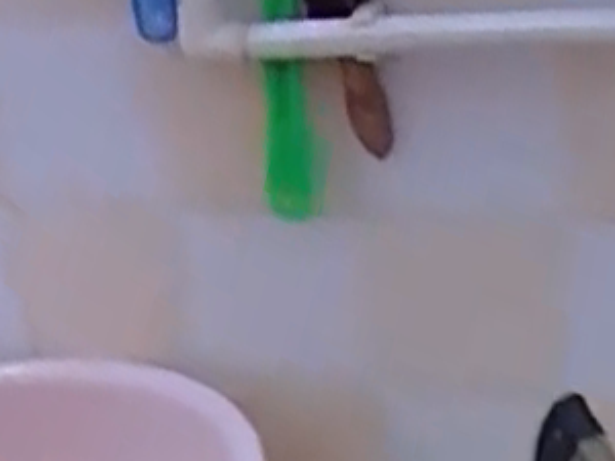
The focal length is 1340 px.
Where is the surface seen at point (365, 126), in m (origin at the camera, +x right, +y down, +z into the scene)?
(0.038, -0.067, 0.865)

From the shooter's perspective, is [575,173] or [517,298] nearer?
[575,173]

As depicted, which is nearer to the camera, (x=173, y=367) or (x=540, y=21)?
(x=540, y=21)

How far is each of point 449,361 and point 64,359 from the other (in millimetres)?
280

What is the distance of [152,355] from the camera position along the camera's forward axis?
0.949 meters

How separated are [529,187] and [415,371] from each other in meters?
0.171

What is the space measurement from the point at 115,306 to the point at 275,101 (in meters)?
0.205

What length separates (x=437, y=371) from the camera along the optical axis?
972 millimetres

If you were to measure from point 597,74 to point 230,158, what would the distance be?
244 millimetres

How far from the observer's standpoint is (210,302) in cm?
92.1

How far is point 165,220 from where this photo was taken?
2.989 ft

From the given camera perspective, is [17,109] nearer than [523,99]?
No

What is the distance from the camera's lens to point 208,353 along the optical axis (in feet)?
3.076

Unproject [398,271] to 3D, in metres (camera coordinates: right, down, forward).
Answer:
(0.064, 0.029, 0.941)

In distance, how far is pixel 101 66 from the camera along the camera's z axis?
879mm

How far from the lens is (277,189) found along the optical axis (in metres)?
0.892

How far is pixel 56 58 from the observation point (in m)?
0.888

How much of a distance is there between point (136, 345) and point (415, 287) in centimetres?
20.1

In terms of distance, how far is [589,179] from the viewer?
87.4cm

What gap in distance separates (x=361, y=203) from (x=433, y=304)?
0.098 m

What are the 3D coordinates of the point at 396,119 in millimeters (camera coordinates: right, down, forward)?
(58, -71, 864)
